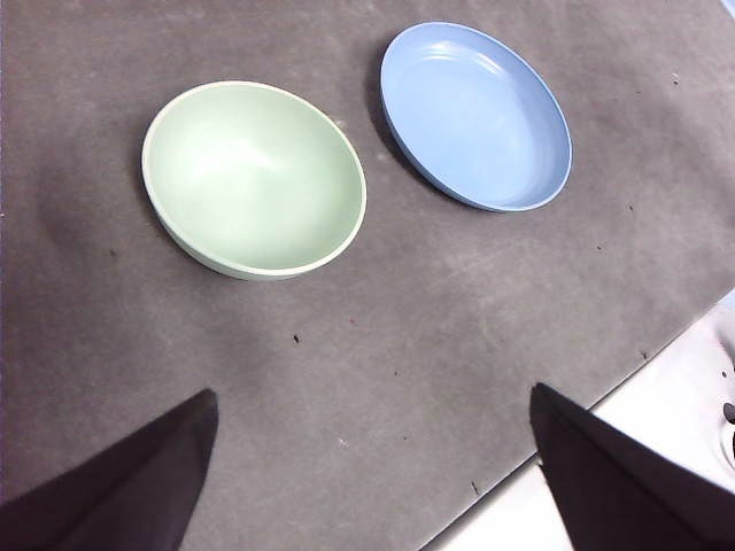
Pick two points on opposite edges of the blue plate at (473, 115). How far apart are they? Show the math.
Actual span ≈ 20.0 cm
Opposite edges: (395, 39), (553, 197)
Span in the image = √((553 − 395)² + (197 − 39)²) = 223 px
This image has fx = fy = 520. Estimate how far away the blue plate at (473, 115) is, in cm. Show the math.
Distance from the camera = focal length × actual span ÷ span in the image = 520 × 20.0 ÷ 223 = 46.6 cm
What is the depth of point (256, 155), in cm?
36.9
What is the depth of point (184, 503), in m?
0.105
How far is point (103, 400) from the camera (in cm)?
28.9
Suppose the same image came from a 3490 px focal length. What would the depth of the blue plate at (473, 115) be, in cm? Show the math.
Distance from the camera = focal length × actual span ÷ span in the image = 3490 × 20.0 ÷ 223 = 313.0 cm
